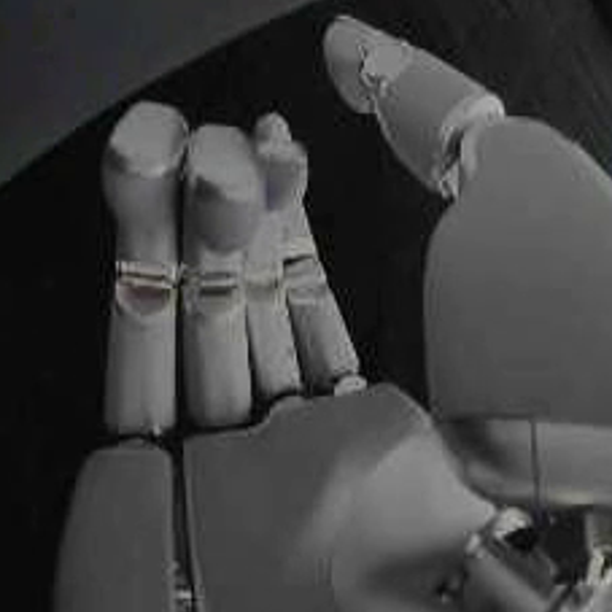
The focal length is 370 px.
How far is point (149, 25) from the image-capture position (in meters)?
0.22

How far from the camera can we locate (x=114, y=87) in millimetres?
257

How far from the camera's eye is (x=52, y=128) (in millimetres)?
236

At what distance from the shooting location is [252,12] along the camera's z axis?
302 mm

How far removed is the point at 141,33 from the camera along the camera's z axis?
8.78 inches

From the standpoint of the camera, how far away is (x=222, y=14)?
274 mm
